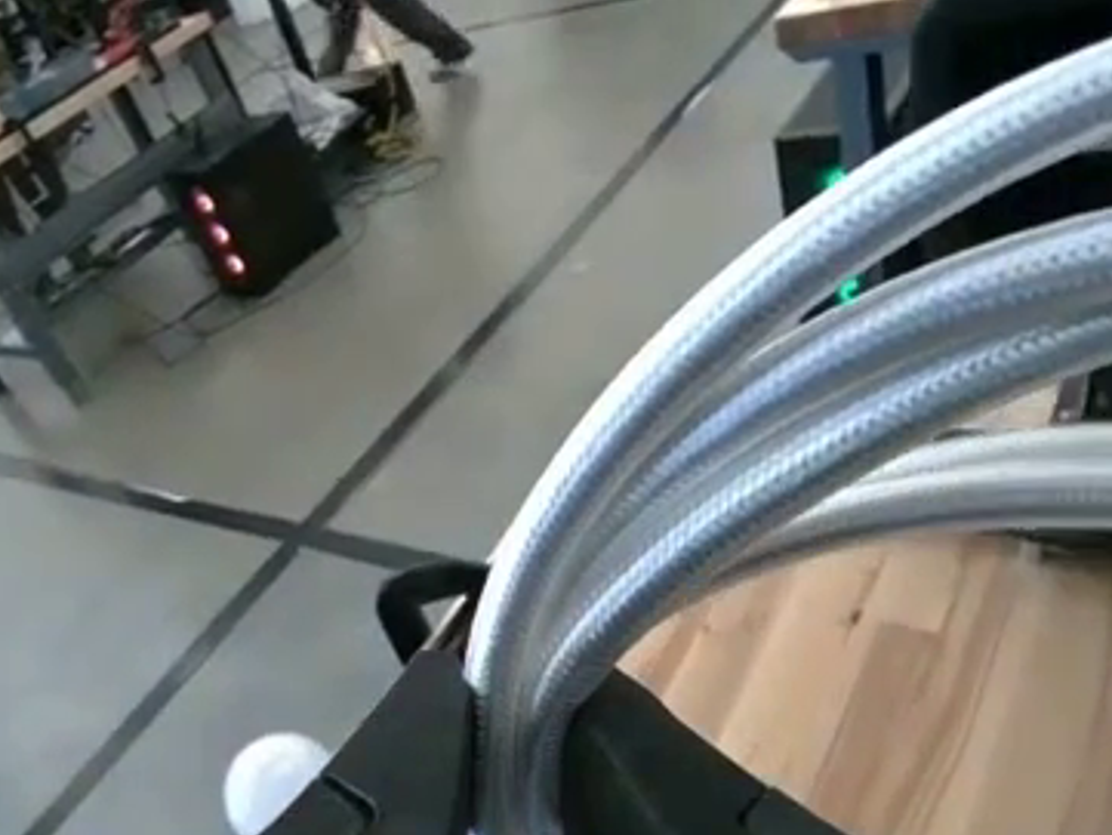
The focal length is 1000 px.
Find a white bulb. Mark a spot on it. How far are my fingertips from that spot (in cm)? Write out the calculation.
Where the fingertips would meet: at (514, 722), depth ~ 11.0 cm
White bulb: at (281, 759), depth ~ 48.7 cm
Ahead = object depth - fingertip depth = 48.7 - 11.0 = 37.7 cm
Right of the fingertips ~ -7.8 cm
Down from the fingertips ~ 8.4 cm
Straight-line distance = sqrt(ahead**2 + right**2 + down**2) = sqrt(37.7**2 + (-7.8)**2 + 8.4**2) = 39.4 cm
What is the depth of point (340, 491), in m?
2.56
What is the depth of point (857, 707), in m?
0.57
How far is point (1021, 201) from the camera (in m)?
0.19
